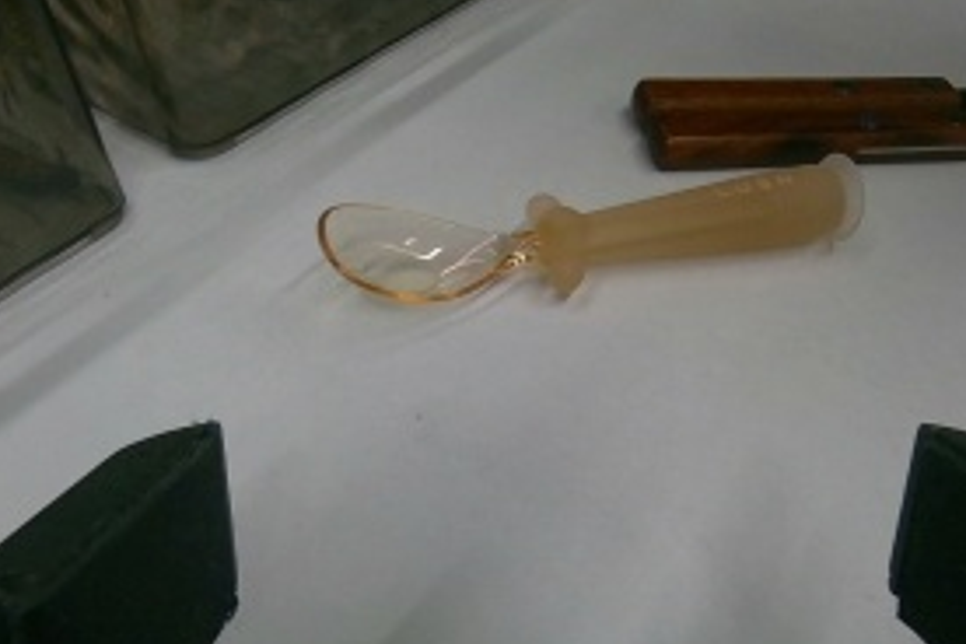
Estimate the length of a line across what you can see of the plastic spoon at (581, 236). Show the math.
Actual size: about 12.9 cm
Opposite edges: (333, 262), (858, 209)
Apparent size = sqrt((858 - 333)^2 + (262 - 209)^2) = 528 px
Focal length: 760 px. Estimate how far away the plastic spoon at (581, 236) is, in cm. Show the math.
Depth = focal length * actual size / apparent size = 760 * 12.9 / 528 = 18.6 cm
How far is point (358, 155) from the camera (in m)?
0.210
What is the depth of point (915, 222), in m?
0.202
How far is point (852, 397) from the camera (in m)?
0.163
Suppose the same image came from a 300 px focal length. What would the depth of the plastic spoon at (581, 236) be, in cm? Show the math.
Depth = focal length * actual size / apparent size = 300 * 12.9 / 528 = 7.3 cm
